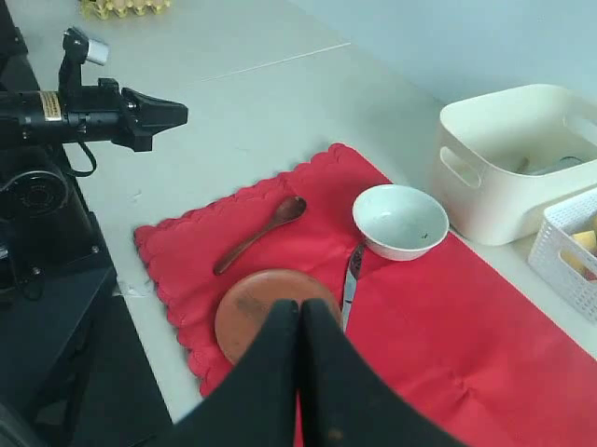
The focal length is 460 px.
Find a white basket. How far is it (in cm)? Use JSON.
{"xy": [542, 125], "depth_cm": 75.2}
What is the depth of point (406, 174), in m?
0.786
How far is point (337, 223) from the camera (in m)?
0.681
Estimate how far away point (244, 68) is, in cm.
105.4
